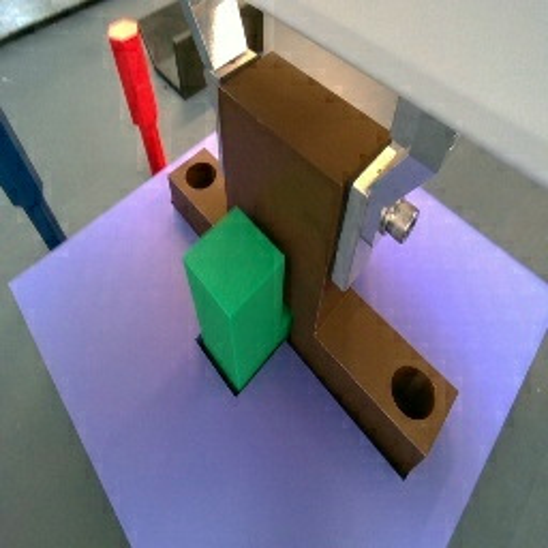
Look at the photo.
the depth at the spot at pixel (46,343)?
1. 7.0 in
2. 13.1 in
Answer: 1
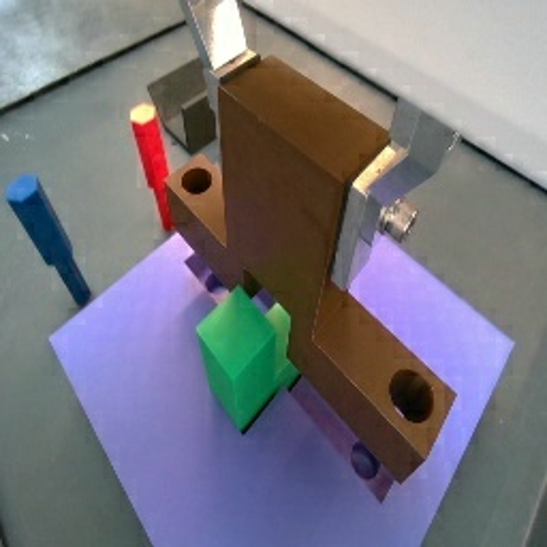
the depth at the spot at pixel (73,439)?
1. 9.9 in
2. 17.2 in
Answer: 1
